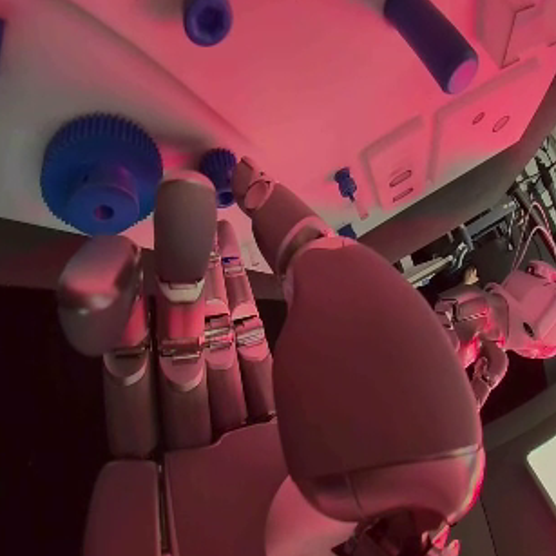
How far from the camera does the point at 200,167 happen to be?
4.78 inches

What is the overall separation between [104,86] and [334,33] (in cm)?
8.7

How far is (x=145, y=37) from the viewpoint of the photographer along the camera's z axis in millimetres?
53

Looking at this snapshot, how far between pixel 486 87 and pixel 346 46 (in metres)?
0.136

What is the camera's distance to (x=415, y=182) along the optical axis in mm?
209

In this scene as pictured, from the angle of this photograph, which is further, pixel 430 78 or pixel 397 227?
pixel 397 227

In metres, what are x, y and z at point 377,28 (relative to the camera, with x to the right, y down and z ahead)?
(0.039, -0.080, 0.072)

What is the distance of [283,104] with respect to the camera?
0.099 metres

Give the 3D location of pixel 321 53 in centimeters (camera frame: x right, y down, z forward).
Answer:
(1.7, -7.2, 8.1)

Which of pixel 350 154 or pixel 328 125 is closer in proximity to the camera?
pixel 328 125

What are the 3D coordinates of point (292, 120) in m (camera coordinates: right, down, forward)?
(0.007, -0.062, 0.111)

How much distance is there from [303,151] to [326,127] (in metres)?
0.019

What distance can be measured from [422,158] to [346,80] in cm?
12.2

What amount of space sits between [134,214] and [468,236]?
145.9cm

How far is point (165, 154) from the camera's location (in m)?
0.108

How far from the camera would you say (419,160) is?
17.7 cm

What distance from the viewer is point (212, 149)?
117 millimetres

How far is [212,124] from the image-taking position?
104mm

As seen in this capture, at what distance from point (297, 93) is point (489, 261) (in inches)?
64.71

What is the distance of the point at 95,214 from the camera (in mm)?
92

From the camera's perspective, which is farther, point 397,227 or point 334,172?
point 397,227

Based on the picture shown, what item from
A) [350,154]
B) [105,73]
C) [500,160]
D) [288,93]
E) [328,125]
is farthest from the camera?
[500,160]

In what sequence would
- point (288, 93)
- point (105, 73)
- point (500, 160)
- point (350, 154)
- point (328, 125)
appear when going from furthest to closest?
point (500, 160), point (350, 154), point (328, 125), point (288, 93), point (105, 73)
